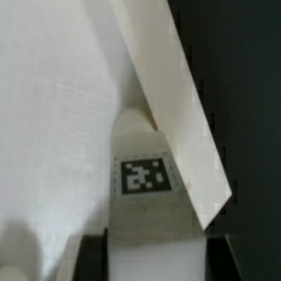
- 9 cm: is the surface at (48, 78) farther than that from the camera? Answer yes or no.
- Yes.
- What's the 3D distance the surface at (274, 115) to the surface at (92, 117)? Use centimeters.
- approx 14.0 cm
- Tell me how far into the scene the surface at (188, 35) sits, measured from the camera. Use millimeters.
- About 158 mm from the camera.
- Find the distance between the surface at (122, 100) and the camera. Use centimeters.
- The camera is 15.9 cm from the surface at (122, 100).
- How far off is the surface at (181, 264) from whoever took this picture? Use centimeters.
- 7.0 cm or so.
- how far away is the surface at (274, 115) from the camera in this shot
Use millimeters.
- About 175 mm from the camera.
